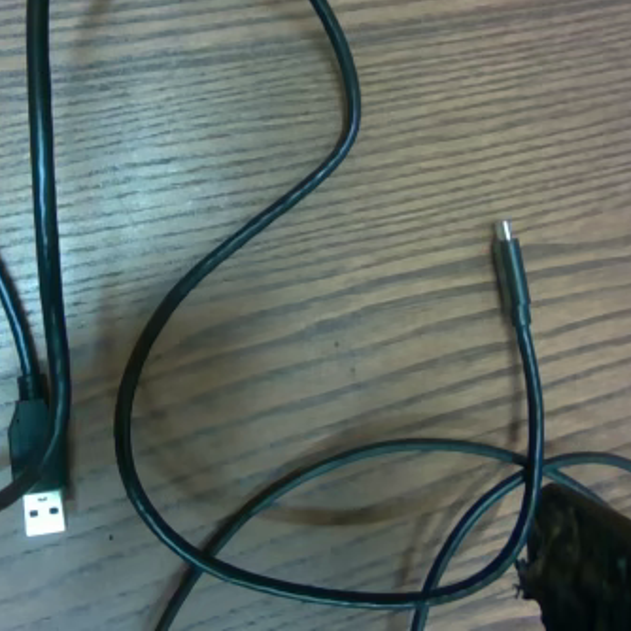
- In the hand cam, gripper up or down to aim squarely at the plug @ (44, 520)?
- down
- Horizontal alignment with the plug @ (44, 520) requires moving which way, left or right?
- left
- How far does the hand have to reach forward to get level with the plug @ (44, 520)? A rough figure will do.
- 7 centimeters
